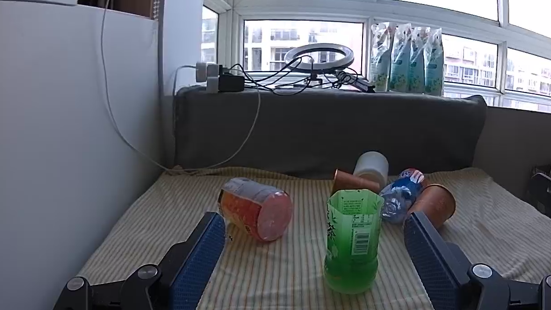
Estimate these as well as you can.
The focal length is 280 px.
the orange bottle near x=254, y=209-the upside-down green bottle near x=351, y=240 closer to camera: The upside-down green bottle.
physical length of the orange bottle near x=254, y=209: 11.9 cm.
